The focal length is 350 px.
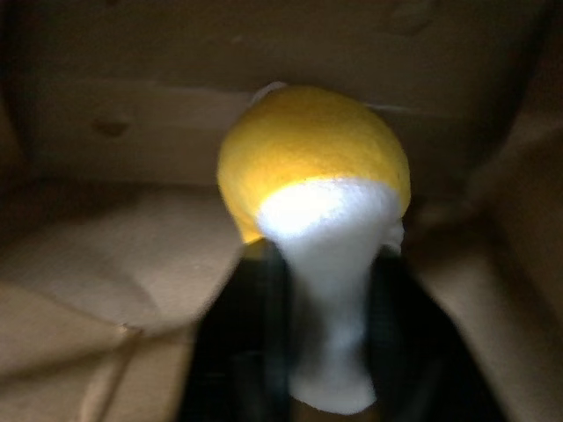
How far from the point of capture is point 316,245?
0.071 meters

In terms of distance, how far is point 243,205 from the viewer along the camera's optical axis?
0.269 ft

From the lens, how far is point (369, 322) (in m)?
0.072

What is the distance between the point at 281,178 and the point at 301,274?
0.020m

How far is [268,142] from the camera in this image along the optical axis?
0.075 metres

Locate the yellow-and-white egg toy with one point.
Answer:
(317,168)

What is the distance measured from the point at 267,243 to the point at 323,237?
0.013 meters

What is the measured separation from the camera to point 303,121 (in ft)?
0.247

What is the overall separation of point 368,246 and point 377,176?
15 millimetres

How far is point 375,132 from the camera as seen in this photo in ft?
0.253

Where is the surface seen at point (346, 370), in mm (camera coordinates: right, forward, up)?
(15, 73, -34)

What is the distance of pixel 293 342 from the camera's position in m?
0.074

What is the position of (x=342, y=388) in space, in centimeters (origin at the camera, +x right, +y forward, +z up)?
(1.4, 7.4, -3.8)

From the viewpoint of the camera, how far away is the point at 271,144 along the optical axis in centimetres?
7.4
